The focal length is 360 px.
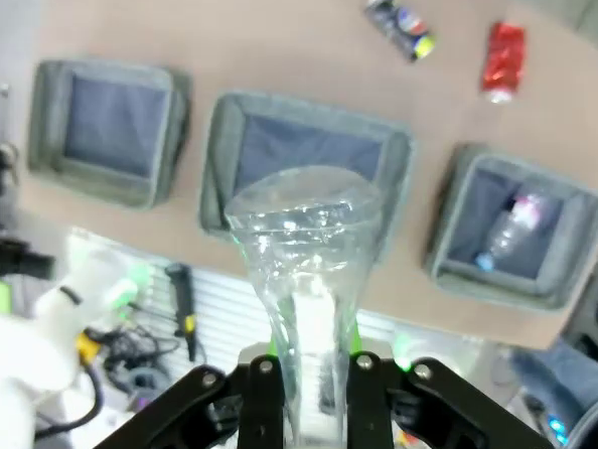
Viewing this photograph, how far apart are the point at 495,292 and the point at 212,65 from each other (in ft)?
1.933

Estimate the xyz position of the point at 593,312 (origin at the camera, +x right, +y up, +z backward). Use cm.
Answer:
(142.9, -42.0, -134.9)

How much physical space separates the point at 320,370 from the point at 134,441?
0.178 ft

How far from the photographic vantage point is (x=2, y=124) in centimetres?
153.3

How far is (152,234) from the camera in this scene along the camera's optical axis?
2.092ft

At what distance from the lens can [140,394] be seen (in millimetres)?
909

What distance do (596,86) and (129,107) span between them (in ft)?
2.716

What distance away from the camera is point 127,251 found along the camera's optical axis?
0.809m

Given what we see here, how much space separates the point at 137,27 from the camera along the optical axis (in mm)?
528

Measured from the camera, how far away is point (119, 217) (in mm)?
635

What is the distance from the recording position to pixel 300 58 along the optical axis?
20.73 inches

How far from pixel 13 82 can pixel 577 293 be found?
7.895 ft

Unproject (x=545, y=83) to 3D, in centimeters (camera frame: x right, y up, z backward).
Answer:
(41.0, 23.7, -48.9)

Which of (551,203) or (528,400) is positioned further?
(528,400)

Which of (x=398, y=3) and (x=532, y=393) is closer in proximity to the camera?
(x=398, y=3)

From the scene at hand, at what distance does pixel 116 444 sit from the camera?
77 mm

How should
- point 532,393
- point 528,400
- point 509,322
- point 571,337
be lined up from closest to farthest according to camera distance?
point 509,322 → point 532,393 → point 571,337 → point 528,400
